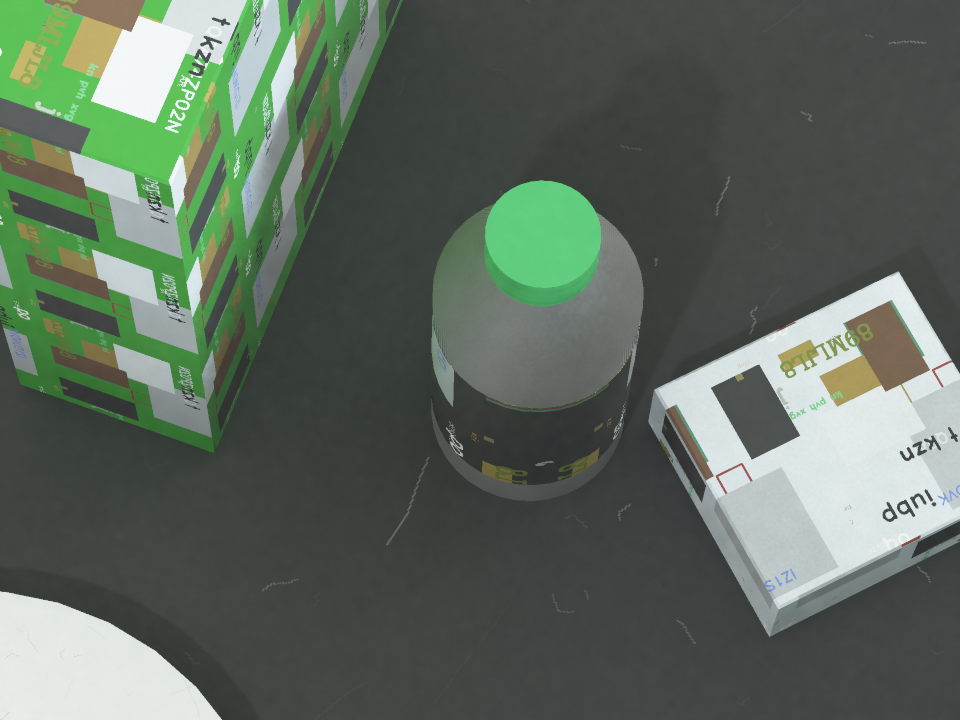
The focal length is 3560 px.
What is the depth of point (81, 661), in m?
1.000
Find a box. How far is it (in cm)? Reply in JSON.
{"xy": [822, 451], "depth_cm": 101.2}
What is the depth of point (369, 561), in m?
1.029
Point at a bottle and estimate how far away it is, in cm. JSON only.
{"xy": [533, 342], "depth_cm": 93.9}
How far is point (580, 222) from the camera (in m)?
0.922
